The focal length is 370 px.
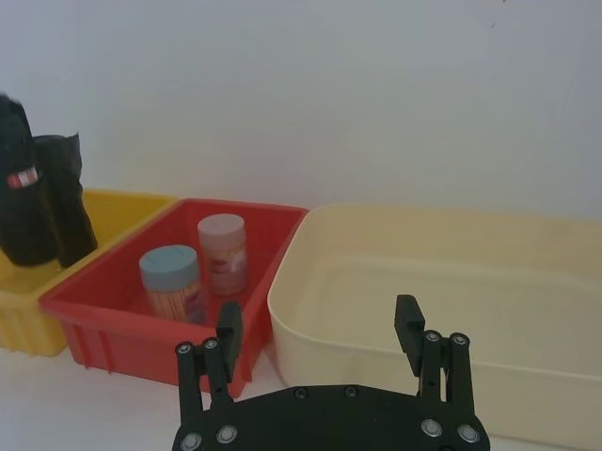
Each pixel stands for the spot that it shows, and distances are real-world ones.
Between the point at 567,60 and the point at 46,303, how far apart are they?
1.866 feet

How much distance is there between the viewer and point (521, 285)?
43.7cm

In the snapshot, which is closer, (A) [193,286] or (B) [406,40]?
(A) [193,286]

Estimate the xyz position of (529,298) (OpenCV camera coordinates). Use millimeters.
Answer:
(257, 83, 415)

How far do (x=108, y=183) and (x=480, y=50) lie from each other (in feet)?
1.87

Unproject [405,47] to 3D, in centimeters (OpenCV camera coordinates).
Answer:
(12.3, -20.9, 43.4)

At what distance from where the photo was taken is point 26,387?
30.6 centimetres

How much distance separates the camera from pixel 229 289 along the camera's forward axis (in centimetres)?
41.0

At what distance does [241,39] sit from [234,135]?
12.4 centimetres

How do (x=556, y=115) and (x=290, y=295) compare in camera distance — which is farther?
(x=556, y=115)

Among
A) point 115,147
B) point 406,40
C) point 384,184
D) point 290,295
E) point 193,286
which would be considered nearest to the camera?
point 193,286

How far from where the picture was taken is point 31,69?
1.806 ft

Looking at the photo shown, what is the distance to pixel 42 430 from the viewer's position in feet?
0.89

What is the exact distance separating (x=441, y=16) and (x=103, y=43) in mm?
443

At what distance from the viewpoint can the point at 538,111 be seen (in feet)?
1.42

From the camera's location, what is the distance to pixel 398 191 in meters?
0.51

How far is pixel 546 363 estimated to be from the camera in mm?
330
